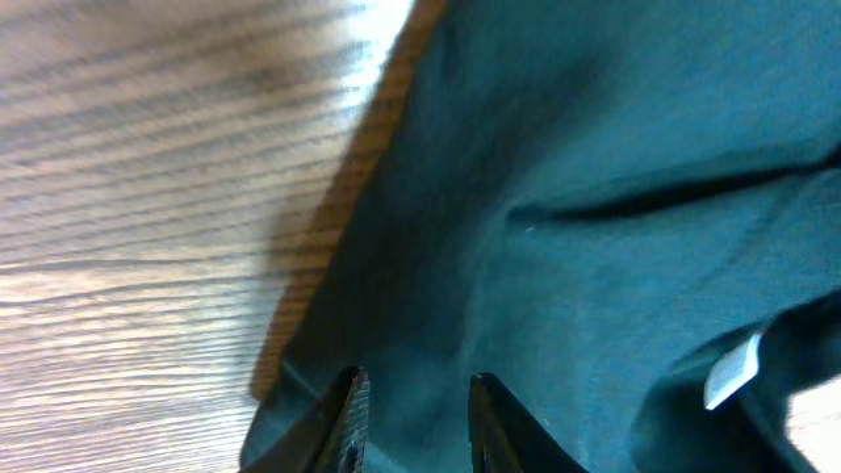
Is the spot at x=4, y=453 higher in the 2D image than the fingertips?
No

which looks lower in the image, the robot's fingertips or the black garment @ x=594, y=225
The robot's fingertips

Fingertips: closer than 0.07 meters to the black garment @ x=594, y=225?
No

